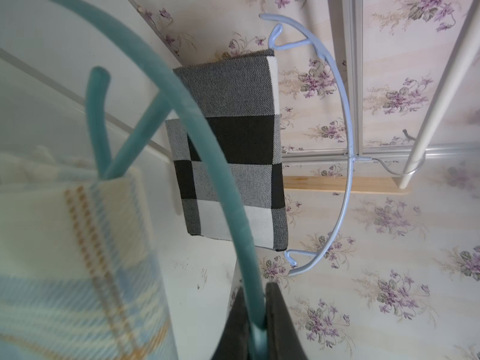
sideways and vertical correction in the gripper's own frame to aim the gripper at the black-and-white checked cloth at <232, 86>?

41 millimeters left, then 65 millimeters up

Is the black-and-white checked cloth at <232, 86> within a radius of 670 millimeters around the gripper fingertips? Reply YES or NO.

YES

